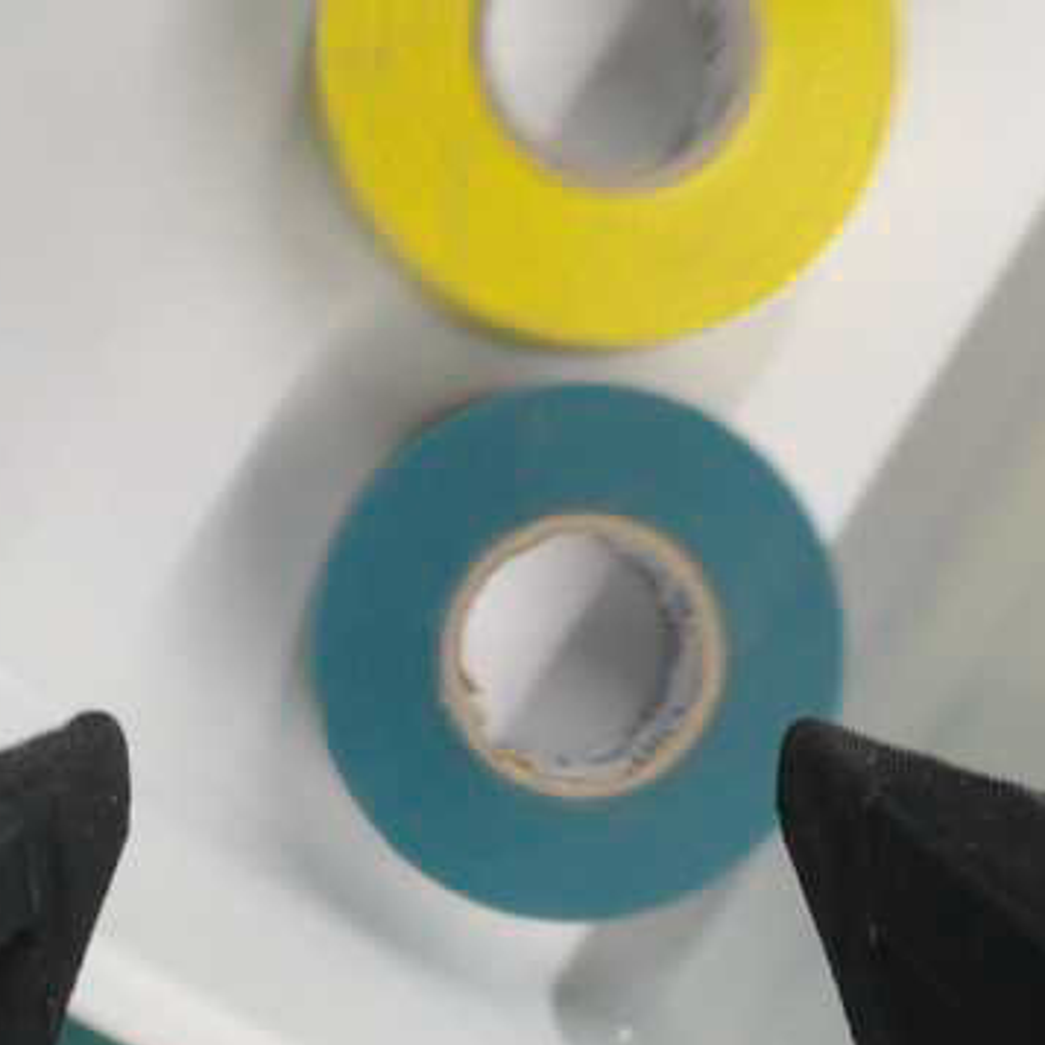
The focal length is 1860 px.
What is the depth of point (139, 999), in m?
0.213
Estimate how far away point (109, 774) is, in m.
0.159
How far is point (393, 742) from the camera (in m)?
0.242
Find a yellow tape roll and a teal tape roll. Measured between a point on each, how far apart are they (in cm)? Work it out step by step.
Yellow tape roll: pixel (563, 261), depth: about 23.7 cm
Teal tape roll: pixel (542, 835), depth: about 24.5 cm
Offset across the image: about 7.4 cm
Depth offset = 24.5 - 23.7 = 0.8 cm
Straight-line distance = sqrt(offset across the image^2 + depth offset^2) = sqrt(7.4^2 + 0.8^2) = 7.4 cm
